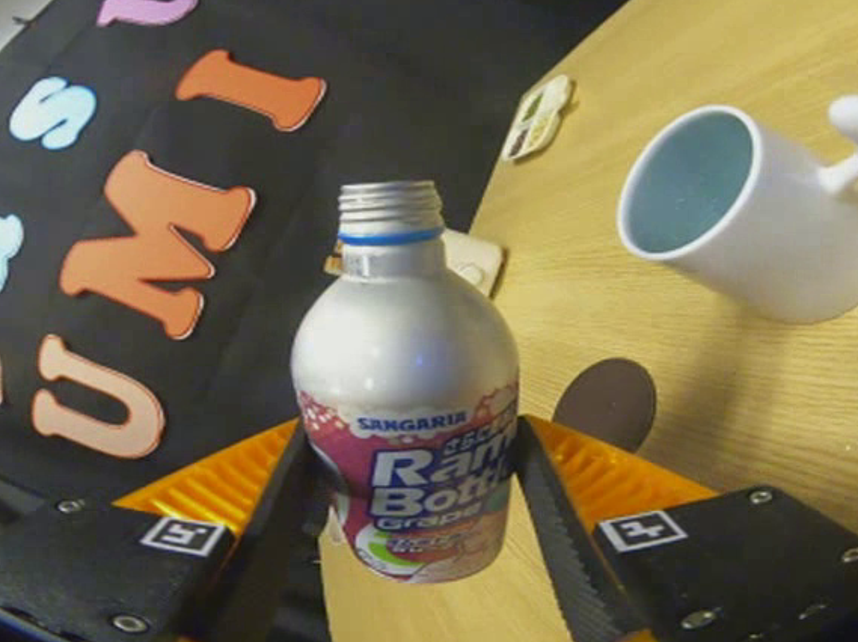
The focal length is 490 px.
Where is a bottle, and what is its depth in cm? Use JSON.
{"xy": [406, 400], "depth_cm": 10.3}
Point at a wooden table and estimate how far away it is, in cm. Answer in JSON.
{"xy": [778, 415], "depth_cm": 13.7}
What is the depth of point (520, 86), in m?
0.855
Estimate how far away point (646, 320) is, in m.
0.249
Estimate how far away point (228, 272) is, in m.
0.799
